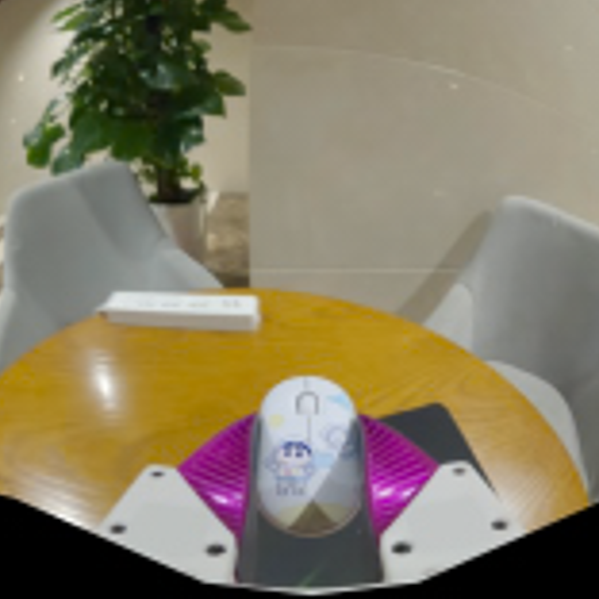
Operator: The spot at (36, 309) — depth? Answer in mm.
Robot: Depth: 791 mm.
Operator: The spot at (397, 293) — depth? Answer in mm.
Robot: Depth: 1058 mm.
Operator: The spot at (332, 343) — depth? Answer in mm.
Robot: Depth: 453 mm.
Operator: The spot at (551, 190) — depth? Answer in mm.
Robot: Depth: 870 mm.
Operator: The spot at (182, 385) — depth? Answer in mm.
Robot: Depth: 379 mm.
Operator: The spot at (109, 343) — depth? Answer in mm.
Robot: Depth: 428 mm.
